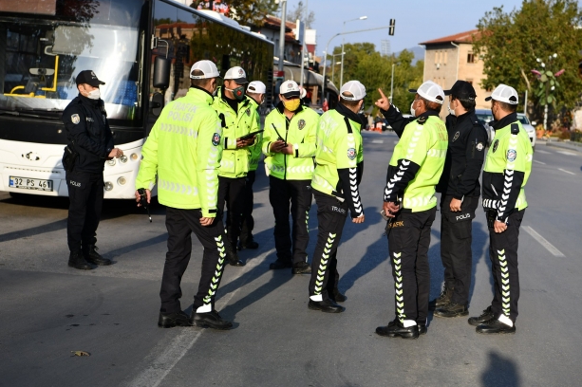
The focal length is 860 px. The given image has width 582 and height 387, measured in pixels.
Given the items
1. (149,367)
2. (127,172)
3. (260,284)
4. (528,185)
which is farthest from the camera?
(528,185)

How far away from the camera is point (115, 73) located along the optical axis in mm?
12334

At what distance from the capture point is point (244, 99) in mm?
9672

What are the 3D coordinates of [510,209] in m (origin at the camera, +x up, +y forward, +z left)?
(-0.13, 6.99, -1.78)

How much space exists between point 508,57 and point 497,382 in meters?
71.2

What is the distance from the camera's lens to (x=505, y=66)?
2907 inches

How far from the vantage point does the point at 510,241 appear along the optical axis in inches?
283

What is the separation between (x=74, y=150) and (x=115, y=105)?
3.42m

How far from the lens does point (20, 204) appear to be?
1349cm

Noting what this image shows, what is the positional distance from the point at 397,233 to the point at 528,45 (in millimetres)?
69725

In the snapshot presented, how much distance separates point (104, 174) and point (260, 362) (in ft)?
22.7

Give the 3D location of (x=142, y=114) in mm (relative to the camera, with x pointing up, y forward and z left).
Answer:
(1141, 12451, 2132)

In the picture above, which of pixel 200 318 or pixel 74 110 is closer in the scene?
pixel 200 318

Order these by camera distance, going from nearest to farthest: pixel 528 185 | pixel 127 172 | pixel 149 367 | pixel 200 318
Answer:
pixel 149 367
pixel 200 318
pixel 127 172
pixel 528 185

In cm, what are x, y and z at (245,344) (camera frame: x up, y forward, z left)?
(-111, 635, 33)

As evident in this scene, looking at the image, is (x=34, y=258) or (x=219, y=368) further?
(x=34, y=258)

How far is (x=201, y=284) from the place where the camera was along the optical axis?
22.3 feet

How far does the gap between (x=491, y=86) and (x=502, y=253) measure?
73.2 metres

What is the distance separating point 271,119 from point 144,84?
3623 millimetres

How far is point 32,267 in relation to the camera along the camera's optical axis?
8793 mm

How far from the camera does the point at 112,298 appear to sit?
7.66m

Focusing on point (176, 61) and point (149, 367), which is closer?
point (149, 367)

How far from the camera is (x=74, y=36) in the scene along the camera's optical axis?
12.4 metres
